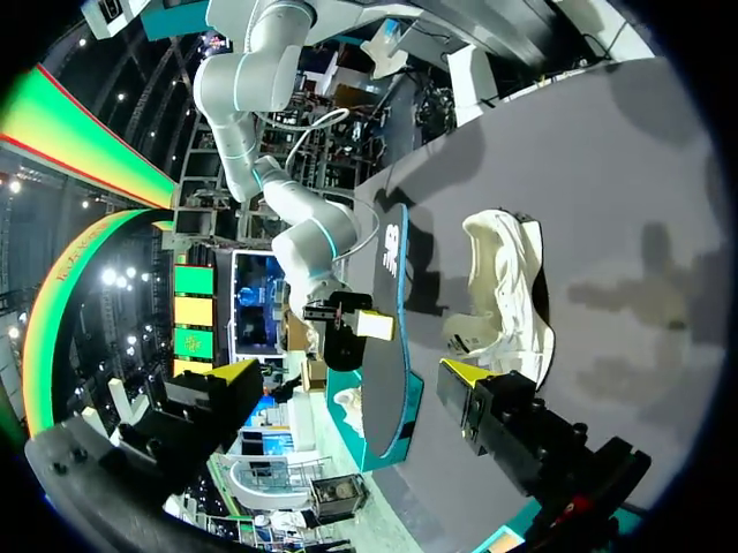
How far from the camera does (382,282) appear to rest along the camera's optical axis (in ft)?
0.839

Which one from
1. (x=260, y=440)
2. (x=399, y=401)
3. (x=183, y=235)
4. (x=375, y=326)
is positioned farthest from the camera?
(x=260, y=440)

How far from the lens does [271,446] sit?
4.602 m

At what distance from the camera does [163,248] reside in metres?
5.184

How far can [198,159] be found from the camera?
182.3cm

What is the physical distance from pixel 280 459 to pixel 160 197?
6849 millimetres

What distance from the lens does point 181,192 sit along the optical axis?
5.855ft

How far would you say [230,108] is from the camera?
0.315 metres

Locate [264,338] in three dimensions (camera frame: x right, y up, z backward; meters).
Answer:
(-2.674, -1.761, -6.338)

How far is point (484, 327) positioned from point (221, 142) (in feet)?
2.054

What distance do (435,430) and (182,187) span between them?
2598 mm

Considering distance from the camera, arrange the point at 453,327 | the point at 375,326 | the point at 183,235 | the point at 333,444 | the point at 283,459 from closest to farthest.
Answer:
the point at 375,326
the point at 453,327
the point at 183,235
the point at 333,444
the point at 283,459

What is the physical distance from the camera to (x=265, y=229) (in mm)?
2440

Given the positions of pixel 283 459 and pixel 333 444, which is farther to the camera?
pixel 283 459

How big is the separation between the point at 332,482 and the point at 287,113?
455.0 cm

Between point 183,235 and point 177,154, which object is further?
point 177,154

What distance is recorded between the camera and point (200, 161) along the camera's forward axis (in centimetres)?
183.4

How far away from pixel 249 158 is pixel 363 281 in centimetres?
59.6

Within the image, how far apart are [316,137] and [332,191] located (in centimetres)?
70.5

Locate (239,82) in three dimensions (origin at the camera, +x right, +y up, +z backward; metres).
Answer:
(-0.194, 0.311, -0.263)

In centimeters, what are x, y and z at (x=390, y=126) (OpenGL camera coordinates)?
(33.9, 167.2, -235.8)

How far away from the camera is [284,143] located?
2.262m

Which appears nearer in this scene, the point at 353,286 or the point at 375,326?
the point at 375,326
